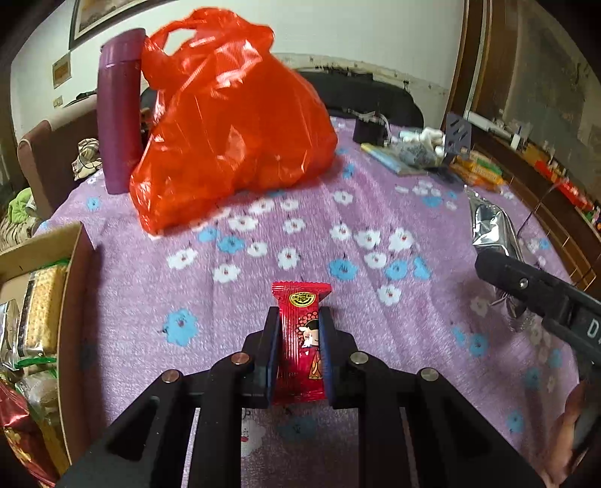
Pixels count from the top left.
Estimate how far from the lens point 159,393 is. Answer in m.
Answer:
0.055
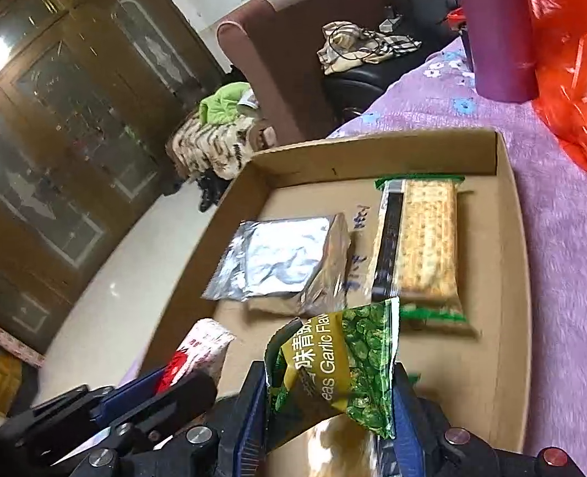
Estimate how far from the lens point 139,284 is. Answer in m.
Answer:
2.080
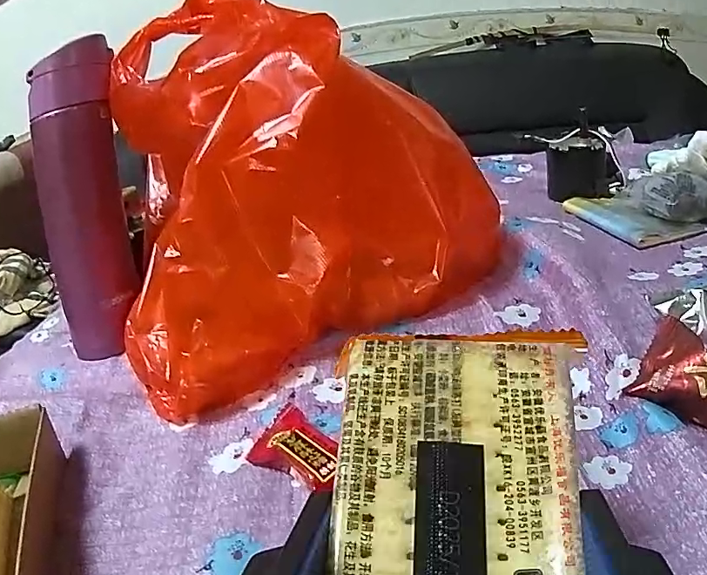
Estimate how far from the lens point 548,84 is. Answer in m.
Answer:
1.349
